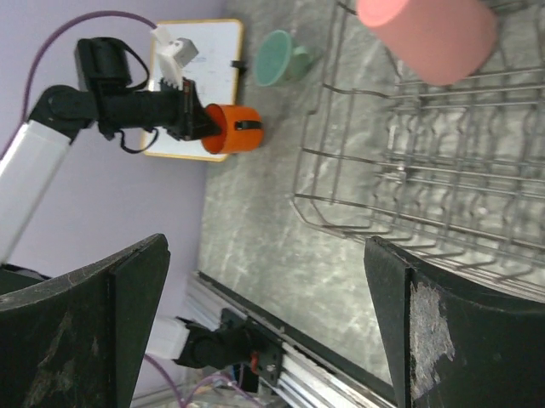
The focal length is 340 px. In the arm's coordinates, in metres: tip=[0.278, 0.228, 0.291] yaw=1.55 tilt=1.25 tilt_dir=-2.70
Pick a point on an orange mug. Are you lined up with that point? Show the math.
Orange mug: pixel (241, 123)
Spot straight below the gripper: (506, 244)
Offset right in the image ≈ -0.348 m
Offset up in the image ≈ 0.202 m
Image right, in the arm's axes = (cos(yaw), sin(yaw)) = (cos(1.55), sin(1.55)) = (0.021, 1.000)
Image up, in the arm's axes = (-sin(yaw), cos(yaw)) = (-1.000, 0.021)
Move = offset right × image right + offset up × image up = -0.348 × (0.021, 1.000) + 0.202 × (-1.000, 0.021) = (-0.209, -0.344) m
New position = tip + move = (0.278, 0.228) + (-0.209, -0.344) = (0.069, -0.116) m
Distance to move = √((-0.209)² + (-0.344)²) = 0.403 m
Lined up (within 0.02 m)? 0.403 ≥ 0.02, so no
